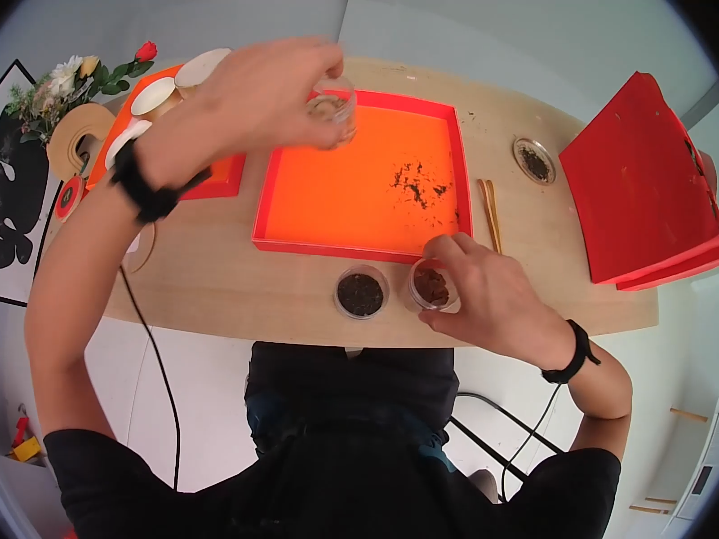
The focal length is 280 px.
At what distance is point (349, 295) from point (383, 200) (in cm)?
14.9

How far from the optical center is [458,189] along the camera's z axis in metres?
0.41

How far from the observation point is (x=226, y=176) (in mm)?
346

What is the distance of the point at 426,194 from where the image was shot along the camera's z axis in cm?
40.7

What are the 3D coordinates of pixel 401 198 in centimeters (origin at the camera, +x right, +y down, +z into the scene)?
(6.3, -10.5, 40.0)

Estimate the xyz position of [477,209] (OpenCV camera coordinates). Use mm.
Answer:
(196, -101, 424)

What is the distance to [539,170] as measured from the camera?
45.7cm

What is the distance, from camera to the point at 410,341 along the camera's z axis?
0.36 meters

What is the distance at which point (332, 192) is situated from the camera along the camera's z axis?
392 mm

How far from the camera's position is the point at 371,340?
1.179ft

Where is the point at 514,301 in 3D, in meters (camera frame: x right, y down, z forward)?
(0.138, 0.027, 0.218)

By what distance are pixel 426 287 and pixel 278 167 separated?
27.7 centimetres

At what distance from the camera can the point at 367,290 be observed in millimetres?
354

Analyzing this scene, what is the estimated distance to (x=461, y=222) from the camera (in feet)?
1.30
